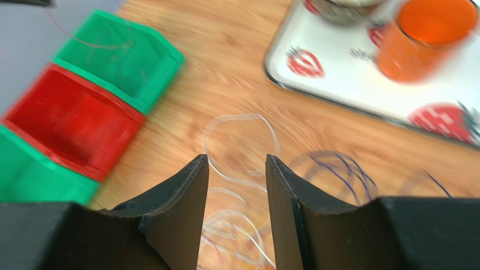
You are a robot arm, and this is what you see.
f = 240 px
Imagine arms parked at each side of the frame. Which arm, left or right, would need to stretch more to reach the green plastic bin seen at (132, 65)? right
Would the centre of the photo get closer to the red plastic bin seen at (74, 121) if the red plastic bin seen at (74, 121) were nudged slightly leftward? no
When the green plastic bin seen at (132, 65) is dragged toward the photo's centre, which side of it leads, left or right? right
